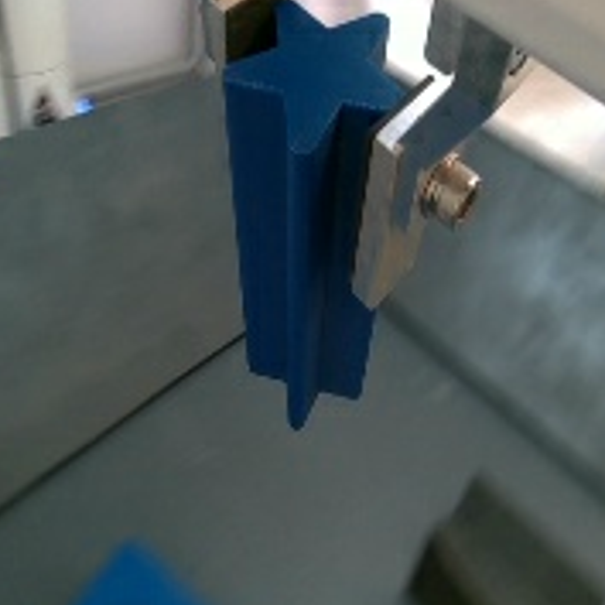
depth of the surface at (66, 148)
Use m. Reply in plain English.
The surface at (66, 148) sits 0.464 m from the camera.

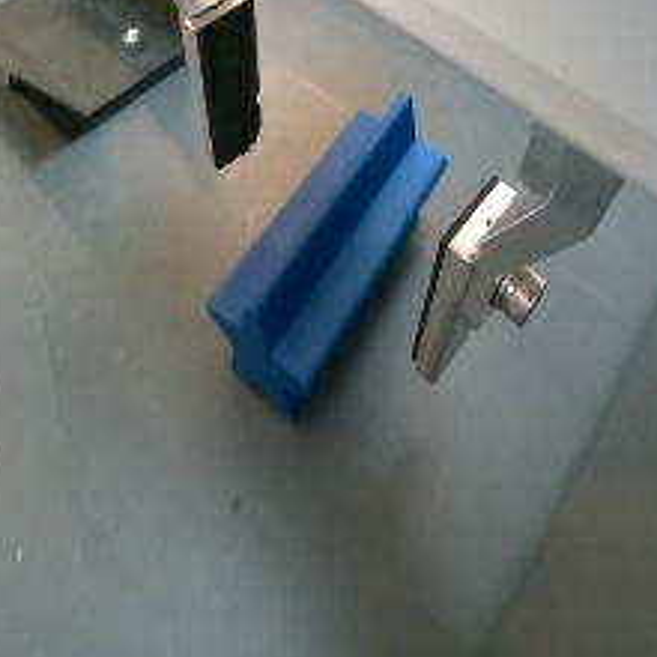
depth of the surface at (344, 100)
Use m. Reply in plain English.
The surface at (344, 100) sits 0.255 m from the camera.

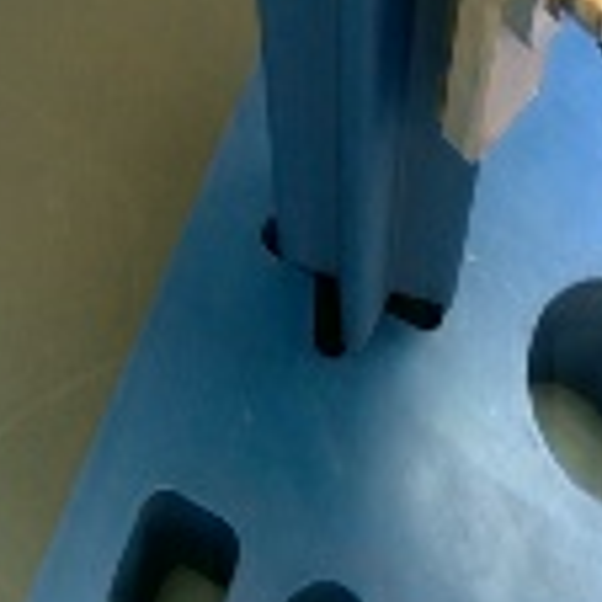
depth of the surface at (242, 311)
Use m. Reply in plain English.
The surface at (242, 311) sits 0.200 m from the camera.

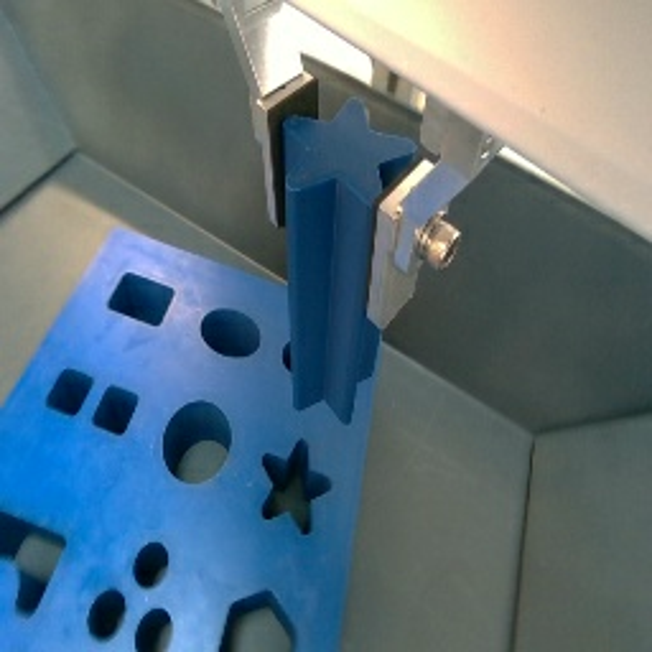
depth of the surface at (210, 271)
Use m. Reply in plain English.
The surface at (210, 271) sits 0.318 m from the camera.

